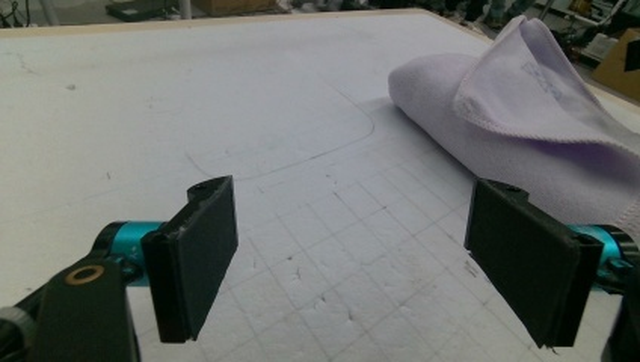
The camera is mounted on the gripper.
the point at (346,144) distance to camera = 23.8 centimeters.
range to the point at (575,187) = 18.9 centimeters.
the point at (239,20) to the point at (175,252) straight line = 39.7 centimeters.
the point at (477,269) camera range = 17.5 centimeters.
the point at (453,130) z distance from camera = 23.4 centimeters.
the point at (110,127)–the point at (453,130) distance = 23.0 centimeters.
